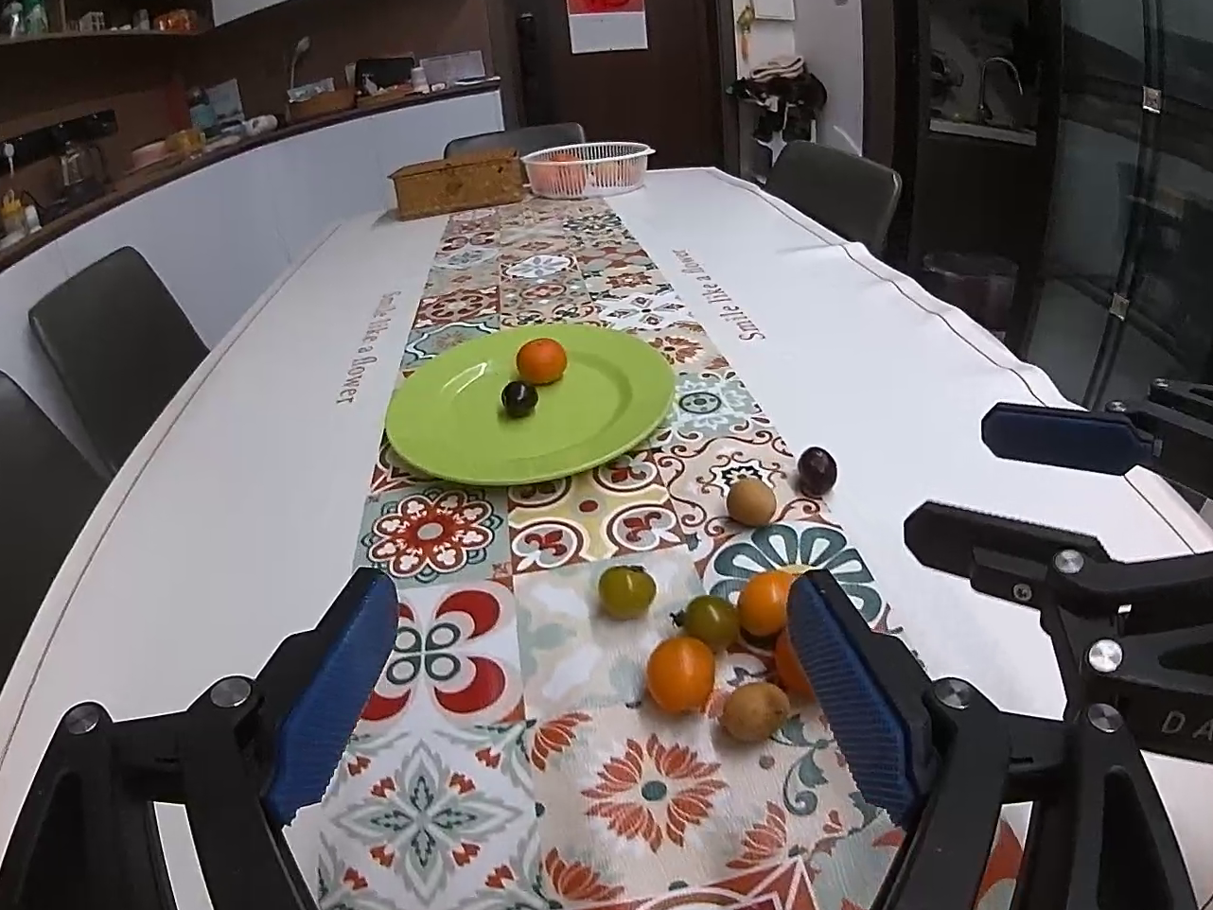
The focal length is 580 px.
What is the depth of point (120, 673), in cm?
25.2
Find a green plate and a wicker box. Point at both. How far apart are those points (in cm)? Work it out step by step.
Green plate: at (458, 431), depth ≈ 43.1 cm
Wicker box: at (458, 185), depth ≈ 105.8 cm
Gap across the image ≈ 49.6 cm
Depth gap = 105.8 − 43.1 = 62.7 cm
Distance = √(gap across the image² + depth gap²) = √(49.6² + 62.7²) = 79.9 cm
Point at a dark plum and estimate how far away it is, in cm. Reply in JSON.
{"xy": [817, 471], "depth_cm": 33.9}
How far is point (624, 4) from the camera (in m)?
2.030
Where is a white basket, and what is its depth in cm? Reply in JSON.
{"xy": [588, 168], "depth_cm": 102.4}
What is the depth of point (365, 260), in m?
0.875
